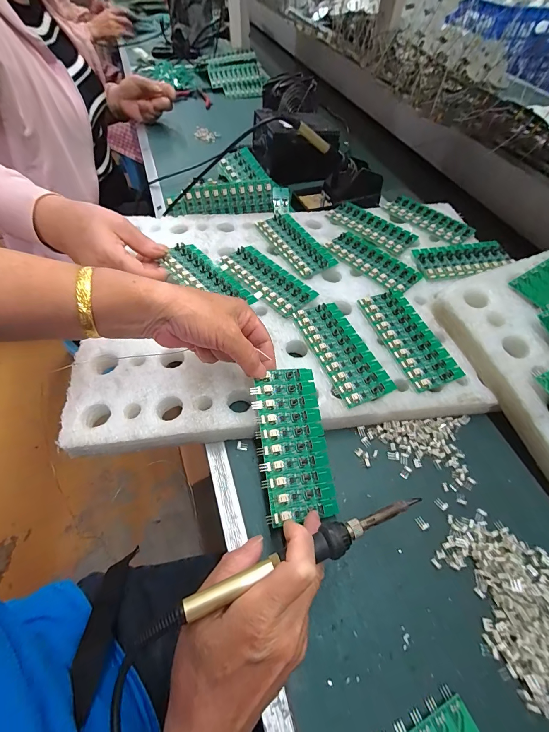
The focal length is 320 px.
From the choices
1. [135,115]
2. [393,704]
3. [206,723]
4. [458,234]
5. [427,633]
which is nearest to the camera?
[206,723]

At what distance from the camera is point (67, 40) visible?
645mm

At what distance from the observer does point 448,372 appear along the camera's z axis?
348mm

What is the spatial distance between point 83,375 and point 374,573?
1.109 feet

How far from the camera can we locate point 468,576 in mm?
273

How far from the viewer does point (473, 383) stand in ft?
1.148

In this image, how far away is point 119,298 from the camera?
240mm

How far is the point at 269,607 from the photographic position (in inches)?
7.30

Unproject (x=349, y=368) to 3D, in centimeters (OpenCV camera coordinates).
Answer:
(8.3, 0.3, 35.1)

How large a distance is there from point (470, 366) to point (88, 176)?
778 millimetres

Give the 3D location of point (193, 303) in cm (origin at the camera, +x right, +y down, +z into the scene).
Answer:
(-6.5, -5.0, 25.3)

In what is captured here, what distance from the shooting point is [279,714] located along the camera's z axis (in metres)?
0.222

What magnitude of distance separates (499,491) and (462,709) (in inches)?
6.96

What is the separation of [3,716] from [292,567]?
0.586 feet

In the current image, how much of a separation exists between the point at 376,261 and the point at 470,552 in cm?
35.8

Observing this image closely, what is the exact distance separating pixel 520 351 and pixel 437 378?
0.090m

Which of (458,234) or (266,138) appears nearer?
(458,234)

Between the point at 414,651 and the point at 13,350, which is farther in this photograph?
the point at 13,350

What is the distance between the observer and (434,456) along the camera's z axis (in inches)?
13.03

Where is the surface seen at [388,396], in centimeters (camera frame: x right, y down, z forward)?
(12.1, 3.2, 33.6)

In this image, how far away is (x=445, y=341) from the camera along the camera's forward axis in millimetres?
386

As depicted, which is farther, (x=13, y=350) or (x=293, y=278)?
(x=13, y=350)

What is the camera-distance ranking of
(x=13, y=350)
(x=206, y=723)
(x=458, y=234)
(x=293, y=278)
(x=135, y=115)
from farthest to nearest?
(x=13, y=350) > (x=135, y=115) > (x=458, y=234) > (x=293, y=278) > (x=206, y=723)
